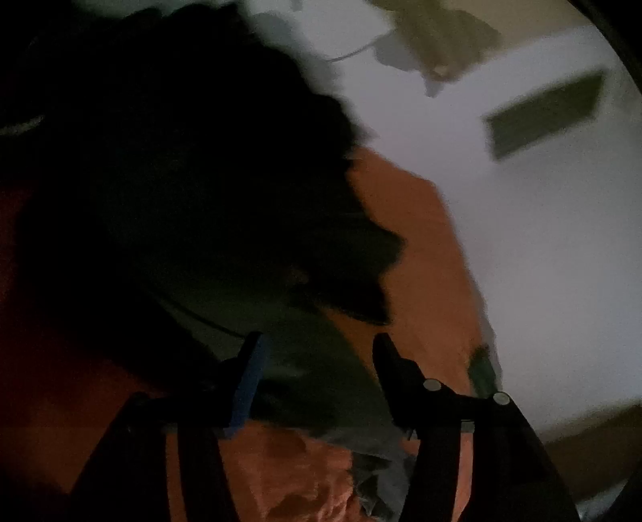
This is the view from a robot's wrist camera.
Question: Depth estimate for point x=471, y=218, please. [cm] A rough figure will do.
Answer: 120 centimetres, roughly.

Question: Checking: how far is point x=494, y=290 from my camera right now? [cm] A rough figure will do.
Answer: Roughly 114 centimetres from the viewpoint.

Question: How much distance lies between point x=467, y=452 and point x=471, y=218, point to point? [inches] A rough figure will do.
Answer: Around 47 inches.

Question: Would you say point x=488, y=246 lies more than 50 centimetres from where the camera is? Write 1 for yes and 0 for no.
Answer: 1

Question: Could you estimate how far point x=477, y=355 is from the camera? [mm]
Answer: Close to 853 millimetres.

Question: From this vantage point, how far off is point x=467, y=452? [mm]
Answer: 579 millimetres from the camera.

